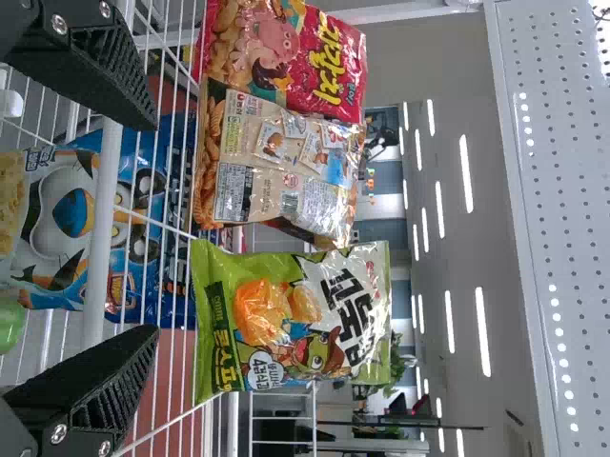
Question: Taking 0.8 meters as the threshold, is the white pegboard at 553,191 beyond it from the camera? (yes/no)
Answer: no

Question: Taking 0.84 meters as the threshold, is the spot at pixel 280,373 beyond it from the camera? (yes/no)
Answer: no

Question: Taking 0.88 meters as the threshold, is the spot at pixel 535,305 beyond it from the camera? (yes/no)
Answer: no

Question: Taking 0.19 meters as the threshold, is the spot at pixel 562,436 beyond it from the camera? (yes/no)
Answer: yes

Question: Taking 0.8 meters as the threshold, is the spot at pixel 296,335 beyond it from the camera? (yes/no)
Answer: no

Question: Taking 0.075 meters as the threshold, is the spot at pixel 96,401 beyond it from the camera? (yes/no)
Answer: yes

